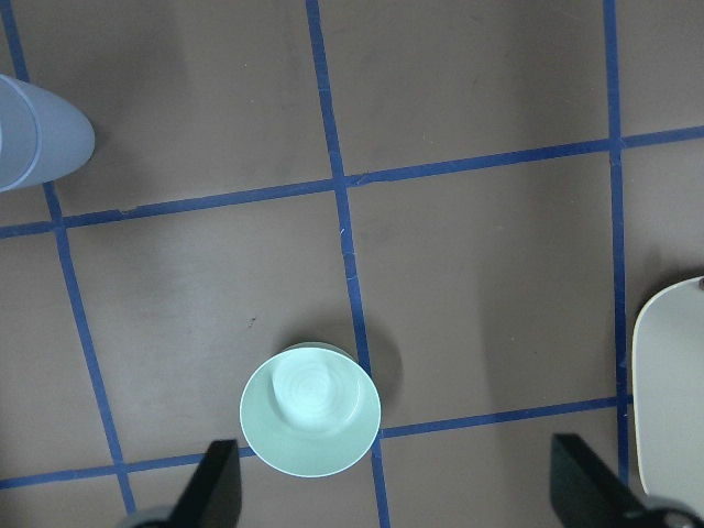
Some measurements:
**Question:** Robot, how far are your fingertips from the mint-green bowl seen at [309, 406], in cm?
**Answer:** 32.8 cm

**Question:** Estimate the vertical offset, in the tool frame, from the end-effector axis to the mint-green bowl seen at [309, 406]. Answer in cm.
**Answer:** down: 10.9 cm

